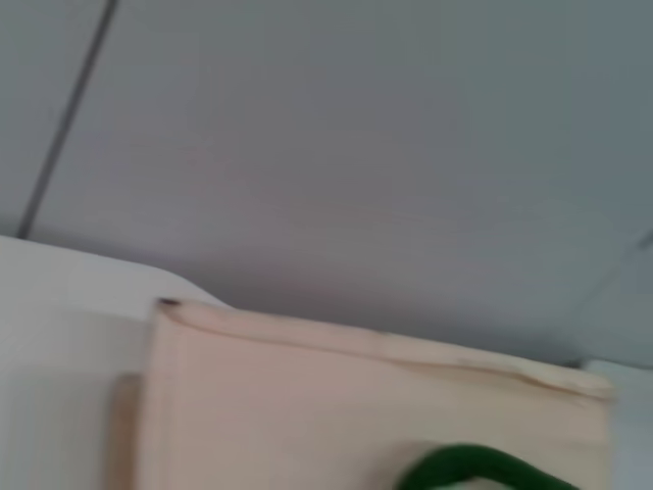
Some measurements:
Which is the far one, point (129, 135) or point (147, 29)?
A: point (147, 29)
B: point (129, 135)
Answer:
B: point (129, 135)
Estimate the distance from the camera to point (83, 325).
A: 0.22 m
B: 0.38 m
Answer:
B: 0.38 m
I'd like to know the distance between point (80, 274) and point (649, 260).
A: 0.19 m
B: 0.39 m
Answer:
B: 0.39 m
Could you estimate how far point (80, 274) is from the camera?
A: 0.20 m
B: 0.39 m
Answer:
B: 0.39 m
Estimate the distance from the camera to point (77, 298).
A: 0.39 m
B: 0.26 m
Answer:
A: 0.39 m
how far away is point (570, 303) from the camera in this shot
A: 1.15 m
B: 0.74 m
C: 0.47 m
Answer:
C: 0.47 m
Point (649, 260) — depth?
A: 0.22 m
B: 0.44 m
Answer:
B: 0.44 m
